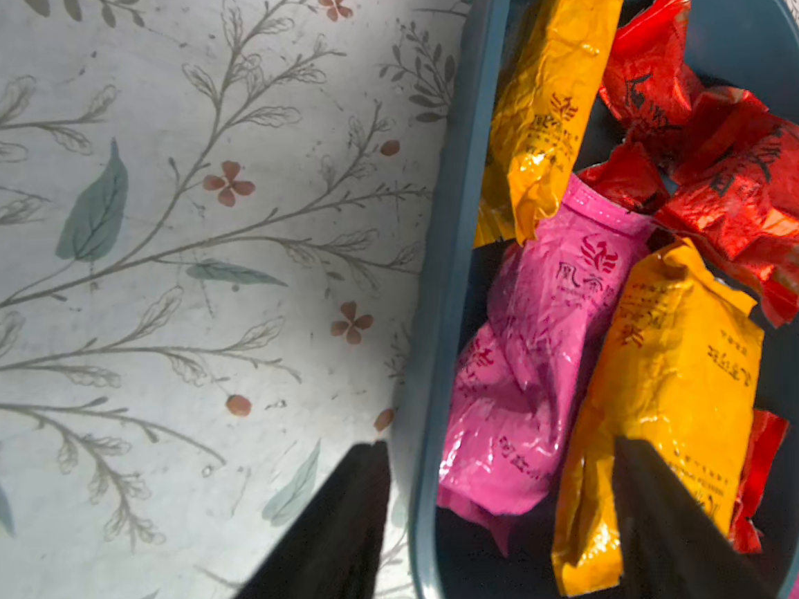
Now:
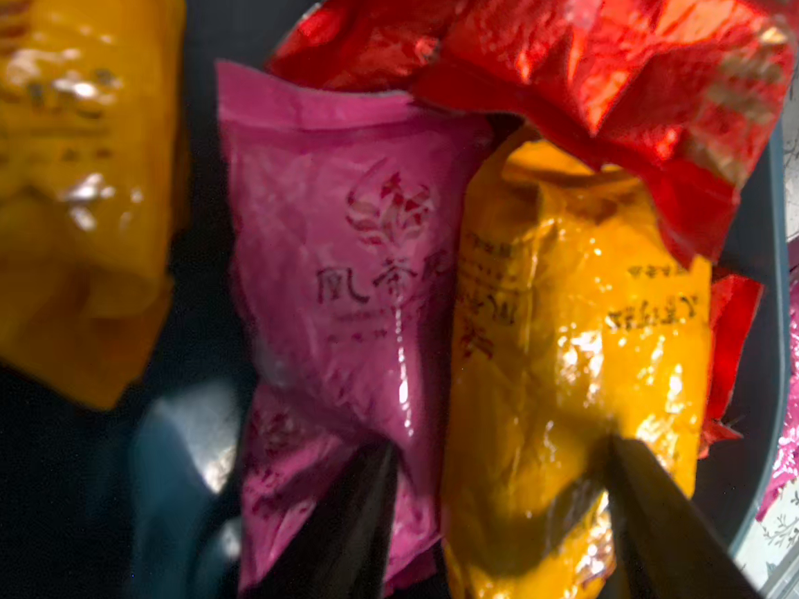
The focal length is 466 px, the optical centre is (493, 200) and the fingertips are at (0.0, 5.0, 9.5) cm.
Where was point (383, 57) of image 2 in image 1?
[617, 196]
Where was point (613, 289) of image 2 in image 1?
[712, 334]
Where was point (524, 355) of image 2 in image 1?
[662, 347]
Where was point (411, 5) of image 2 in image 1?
[634, 182]
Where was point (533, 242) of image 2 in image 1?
[680, 289]
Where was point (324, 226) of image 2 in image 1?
[570, 244]
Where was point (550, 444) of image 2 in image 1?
[665, 407]
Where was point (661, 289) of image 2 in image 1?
[733, 354]
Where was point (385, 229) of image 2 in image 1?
[594, 261]
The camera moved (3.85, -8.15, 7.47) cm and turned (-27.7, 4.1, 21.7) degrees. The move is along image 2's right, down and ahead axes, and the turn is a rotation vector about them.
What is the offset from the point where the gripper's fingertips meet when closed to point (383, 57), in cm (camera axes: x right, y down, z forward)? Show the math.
Same point in image 1: (617, 196)
Lens distortion: small
With the camera's turn undone = (617, 196) rotated by (27.7, -4.1, -21.7) degrees = (540, -91)
Disparity in x = 540 − 383 = 157 px
Pixels from centre = 540 − 493 = 47 px
Depth = (focal length × move right − pixels from centre × move ahead) / disparity = (466 × 3.85 − 47 × 7.47) / 157 = (1794.1 − 351.09) / 157 = 1443.01 / 157 = 9.2 cm
Right of the camera ≈ -2.2 cm
Down from the camera ≈ -2.6 cm
Offset = (right, down, depth) − fingertips = (-2.2, -2.6, 9.2) − (0.0, 5.0, 9.5) = (-2.2, -7.6, -0.3) cm
Between the fingers? no
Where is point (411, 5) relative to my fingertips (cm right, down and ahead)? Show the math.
Same point in image 1: (634, 182)
Lens distortion: small
With the camera's turn undone = (634, 182) rotated by (27.7, -4.1, -21.7) degrees = (554, -117)
Disparity in x = 554 − 411 = 143 px
Pixels from centre = 554 − 493 = 61 px
Depth = (focal length × move right − pixels from centre × move ahead) / disparity = (466 × 3.85 − 61 × 7.47) / 143 = (1794.1 − 455.67) / 143 = 1338.43 / 143 = 9.4 cm
Right of the camera ≈ -1.6 cm
Down from the camera ≈ -3.6 cm
Offset = (right, down, depth) − fingertips = (-1.6, -3.6, 9.4) − (0.0, 5.0, 9.5) = (-1.6, -8.6, -0.1) cm
Between the fingers? no
